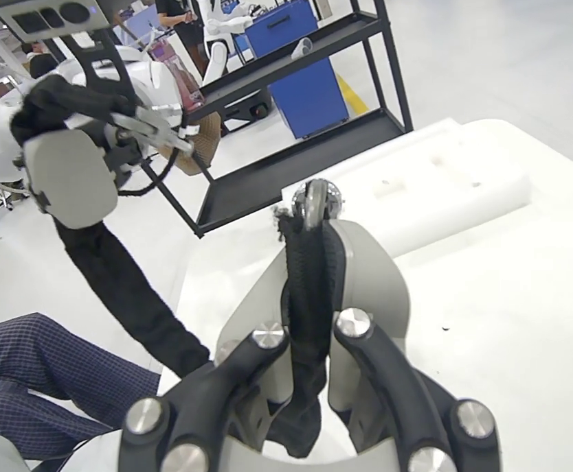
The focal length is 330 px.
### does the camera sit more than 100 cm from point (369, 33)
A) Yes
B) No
B)

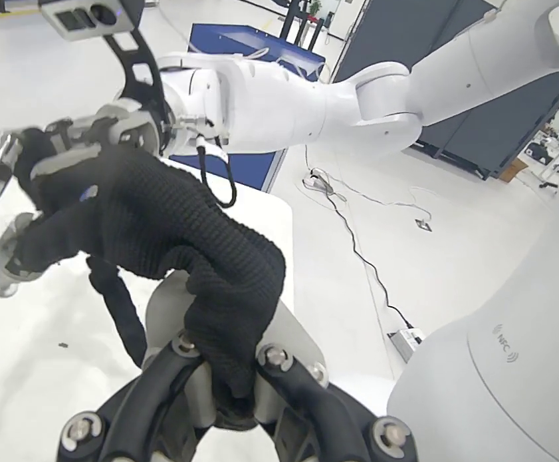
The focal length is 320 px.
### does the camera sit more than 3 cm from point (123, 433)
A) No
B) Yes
B)

